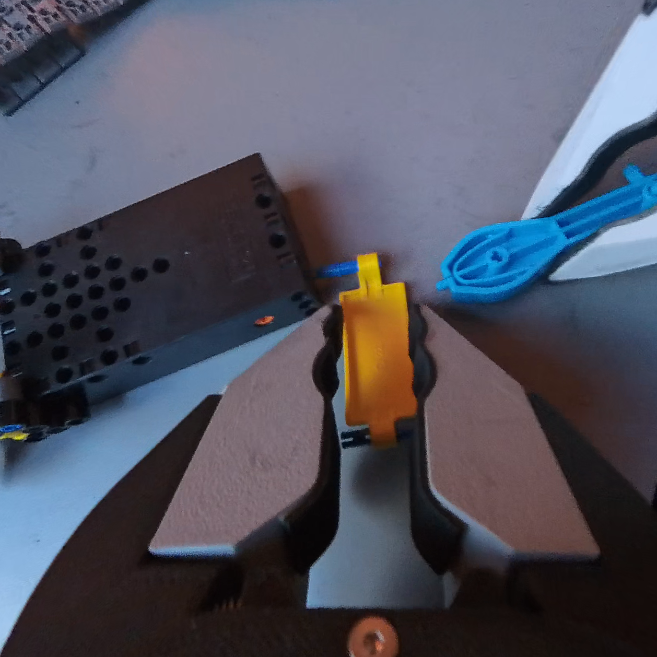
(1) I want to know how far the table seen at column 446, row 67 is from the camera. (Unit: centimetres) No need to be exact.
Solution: 18
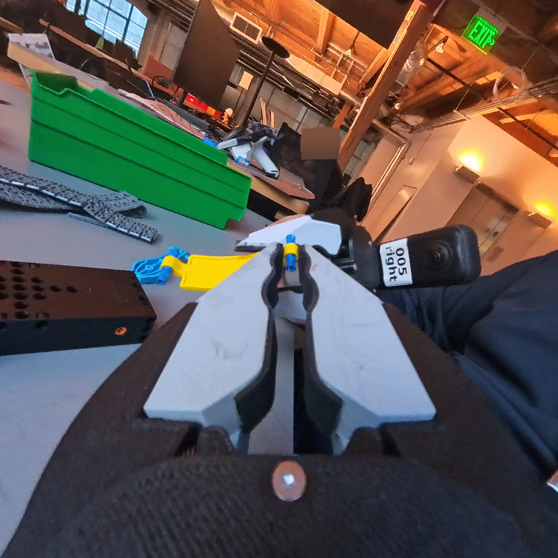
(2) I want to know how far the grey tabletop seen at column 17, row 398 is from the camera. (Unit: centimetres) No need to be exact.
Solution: 15
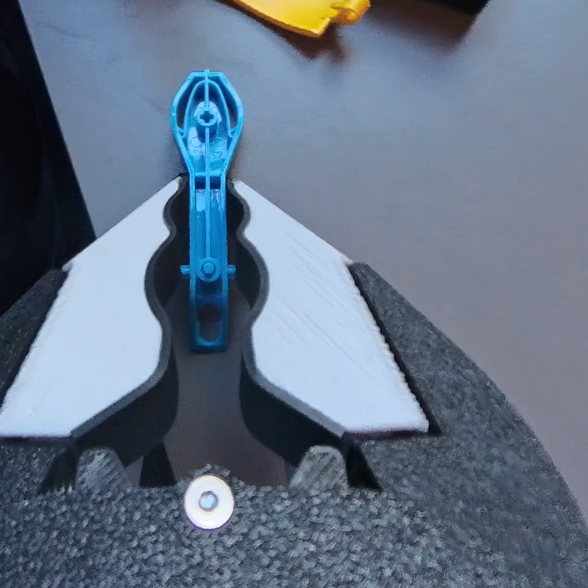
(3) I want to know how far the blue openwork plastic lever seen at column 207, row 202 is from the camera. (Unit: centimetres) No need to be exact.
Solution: 13
